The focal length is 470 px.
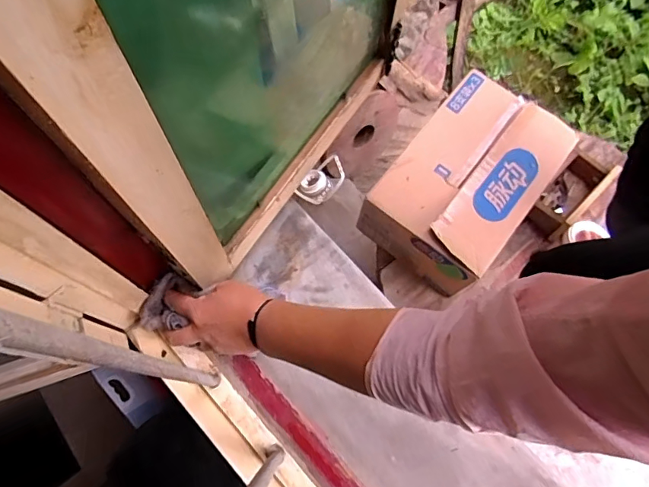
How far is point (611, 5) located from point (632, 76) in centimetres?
34.7

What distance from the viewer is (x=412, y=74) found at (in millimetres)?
1381

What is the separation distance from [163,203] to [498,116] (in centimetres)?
86.0

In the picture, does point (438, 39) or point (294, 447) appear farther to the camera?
point (438, 39)

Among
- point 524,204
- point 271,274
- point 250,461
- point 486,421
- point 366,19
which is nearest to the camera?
point 486,421

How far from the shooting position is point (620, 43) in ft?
6.94

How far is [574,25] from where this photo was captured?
2.15m

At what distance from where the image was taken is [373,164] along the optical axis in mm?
1574

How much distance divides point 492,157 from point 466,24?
785 millimetres

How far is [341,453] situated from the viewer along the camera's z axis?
22.89 inches

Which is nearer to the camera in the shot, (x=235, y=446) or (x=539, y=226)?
(x=235, y=446)

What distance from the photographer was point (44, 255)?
13.72 inches

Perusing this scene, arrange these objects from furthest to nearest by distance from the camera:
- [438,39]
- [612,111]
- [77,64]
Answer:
[612,111], [438,39], [77,64]

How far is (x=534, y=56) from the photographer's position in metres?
2.11

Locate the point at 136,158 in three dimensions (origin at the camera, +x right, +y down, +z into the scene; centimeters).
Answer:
(-11.9, -5.4, 29.7)

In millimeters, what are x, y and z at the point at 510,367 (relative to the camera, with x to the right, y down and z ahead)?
(115, 76, 289)

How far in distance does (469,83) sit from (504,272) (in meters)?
0.44

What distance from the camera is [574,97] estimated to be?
2059 millimetres

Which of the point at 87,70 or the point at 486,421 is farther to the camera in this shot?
the point at 486,421

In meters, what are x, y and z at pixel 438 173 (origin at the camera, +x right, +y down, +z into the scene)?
(0.238, -0.147, 0.974)

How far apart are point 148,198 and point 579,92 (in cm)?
222.6

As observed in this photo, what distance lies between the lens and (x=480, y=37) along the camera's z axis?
1.98 meters

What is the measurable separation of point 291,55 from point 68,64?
916 millimetres
